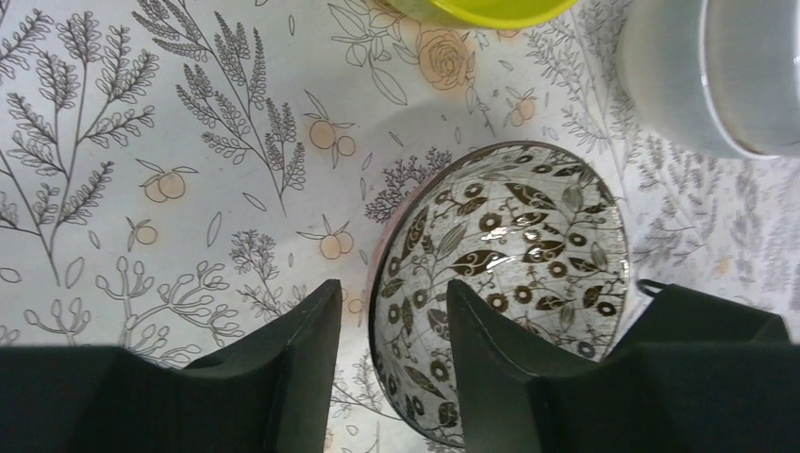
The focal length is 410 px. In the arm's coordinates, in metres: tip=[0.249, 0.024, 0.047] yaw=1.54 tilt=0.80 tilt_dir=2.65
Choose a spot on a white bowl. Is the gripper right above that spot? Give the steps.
White bowl: at (662, 42)
Where the gripper would land: (361, 259)
Error right in the image ≈ 0.119 m
Error up in the image ≈ 0.095 m
Image right, in the arm's axes = (cos(yaw), sin(yaw)) = (cos(1.54), sin(1.54)) = (0.031, 1.000)
Image up, in the arm's axes = (-sin(yaw), cos(yaw)) = (-1.000, 0.031)
Move = error right * image right + error up * image up = 0.119 * (0.031, 1.000) + 0.095 * (-1.000, 0.031) = (-0.091, 0.122) m
Target = tip + move = (0.249, 0.024) + (-0.091, 0.122) = (0.158, 0.146) m
Distance to move = sqrt((-0.091)^2 + 0.122^2) = 0.152 m
Lined up (within 0.02 m)? 0.152 >= 0.02, so no
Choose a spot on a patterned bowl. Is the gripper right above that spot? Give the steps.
Patterned bowl: at (507, 226)
Where the gripper would land: (361, 259)
Error right in the image ≈ 0.068 m
Error up in the image ≈ 0.014 m
Image right, in the arm's axes = (cos(yaw), sin(yaw)) = (cos(1.54), sin(1.54)) = (0.031, 1.000)
Image up, in the arm's axes = (-sin(yaw), cos(yaw)) = (-1.000, 0.031)
Move = error right * image right + error up * image up = 0.068 * (0.031, 1.000) + 0.014 * (-1.000, 0.031) = (-0.012, 0.068) m
Target = tip + move = (0.249, 0.024) + (-0.012, 0.068) = (0.237, 0.092) m
Distance to move = sqrt((-0.012)^2 + 0.068^2) = 0.069 m
Lined up (within 0.02 m)? 0.069 >= 0.02, so no
